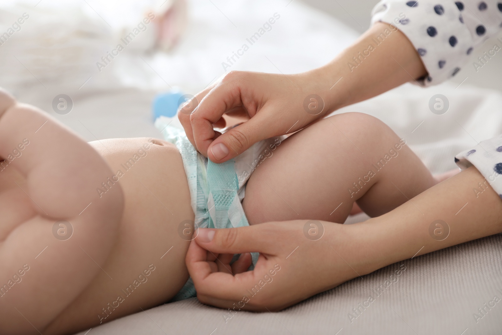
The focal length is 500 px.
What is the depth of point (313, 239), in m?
0.330
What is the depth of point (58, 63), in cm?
58.1
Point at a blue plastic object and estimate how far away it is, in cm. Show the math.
Location: (167, 103)
Edges: (153, 113), (182, 93)
Size in pixels = √((182 − 153)² + (113 − 93)²) = 35 px
Physical size ≈ 4.0 cm
Depth = focal length × physical size / size in pixels = 500 × 4.0 / 35 = 57.1 cm
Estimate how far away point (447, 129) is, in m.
0.554
